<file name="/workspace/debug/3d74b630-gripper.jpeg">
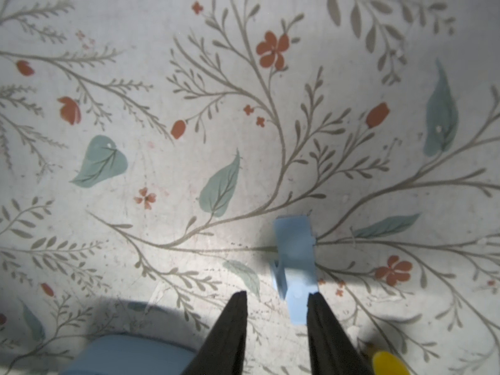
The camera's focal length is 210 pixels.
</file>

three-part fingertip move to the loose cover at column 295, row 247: Right: 7 millimetres, up: 14 millimetres, forward: 19 millimetres.
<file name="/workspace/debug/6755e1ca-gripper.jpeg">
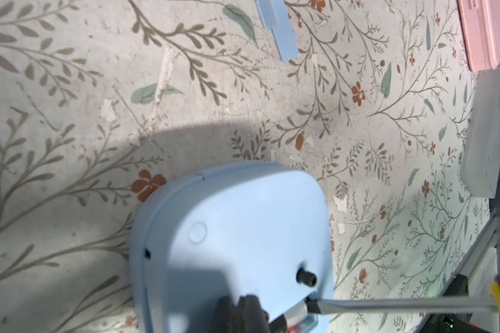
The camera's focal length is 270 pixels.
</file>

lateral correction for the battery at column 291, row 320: Right.
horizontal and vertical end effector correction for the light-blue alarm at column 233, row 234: Left: 0 millimetres, up: 24 millimetres.
